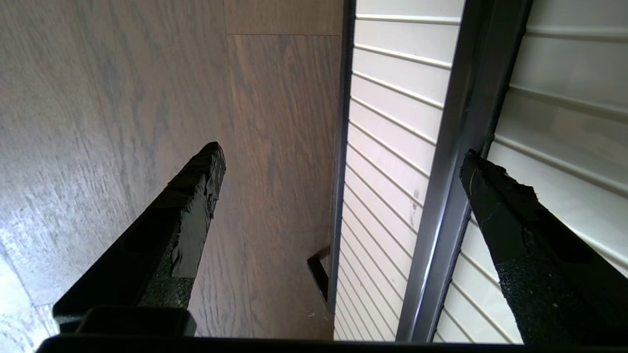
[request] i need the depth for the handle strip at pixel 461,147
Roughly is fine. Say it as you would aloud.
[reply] one hundred forty-seven millimetres
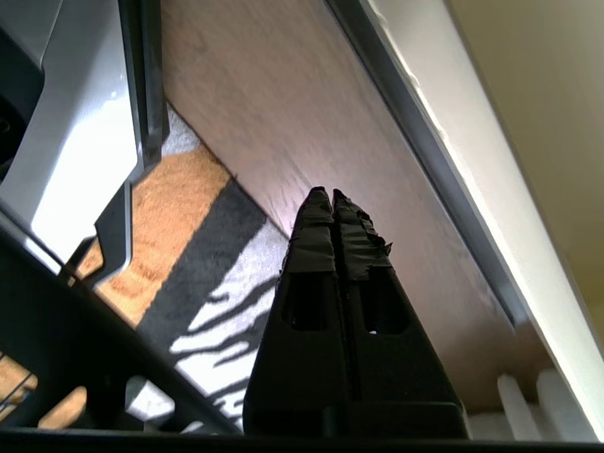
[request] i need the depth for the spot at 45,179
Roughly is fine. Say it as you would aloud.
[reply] three hundred forty-nine millimetres
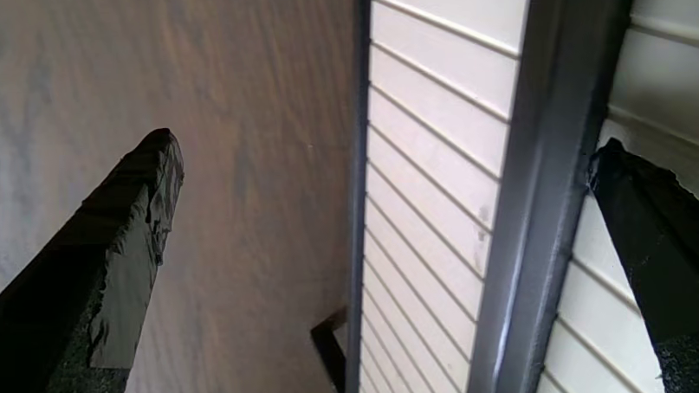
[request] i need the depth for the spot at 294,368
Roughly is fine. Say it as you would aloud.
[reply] five hundred twenty-four millimetres
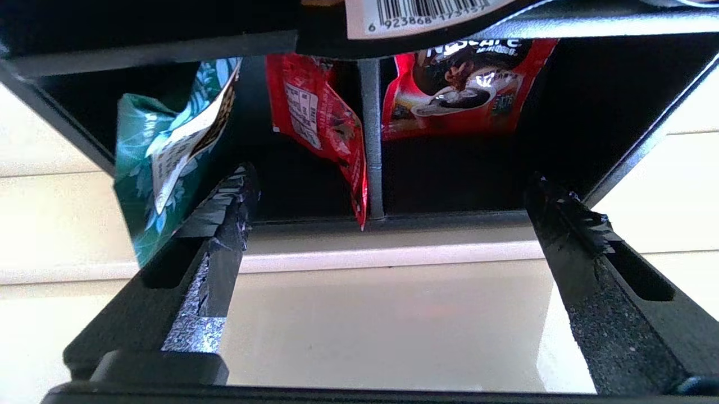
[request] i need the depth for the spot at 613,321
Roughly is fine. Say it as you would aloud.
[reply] eighty-two millimetres
